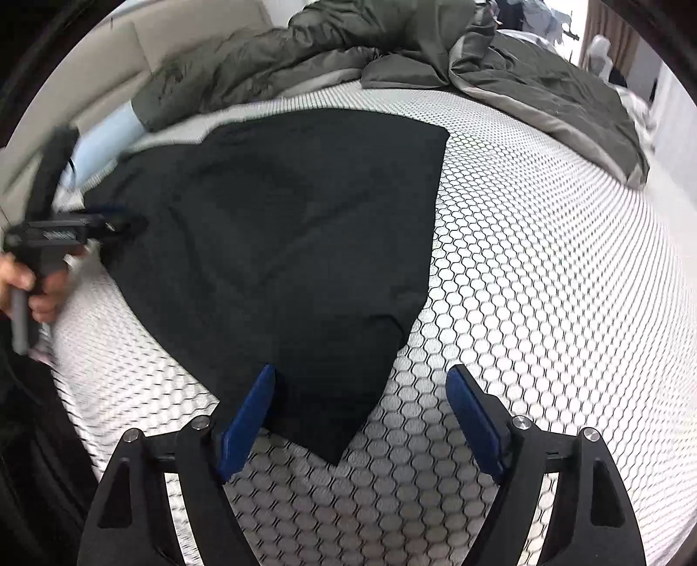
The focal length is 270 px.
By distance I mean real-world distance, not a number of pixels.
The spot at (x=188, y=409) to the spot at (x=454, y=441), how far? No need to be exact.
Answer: 14 cm
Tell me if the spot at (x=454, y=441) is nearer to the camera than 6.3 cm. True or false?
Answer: false
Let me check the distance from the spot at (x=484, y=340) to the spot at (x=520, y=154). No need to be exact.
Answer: 28 cm
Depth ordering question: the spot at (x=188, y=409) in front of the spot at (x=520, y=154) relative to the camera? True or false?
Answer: true
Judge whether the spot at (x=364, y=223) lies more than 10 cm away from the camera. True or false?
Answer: true
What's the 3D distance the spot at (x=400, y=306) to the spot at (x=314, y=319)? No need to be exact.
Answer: 4 cm
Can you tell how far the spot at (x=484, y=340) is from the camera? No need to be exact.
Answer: 13 cm
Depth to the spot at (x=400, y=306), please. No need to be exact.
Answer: 13 cm
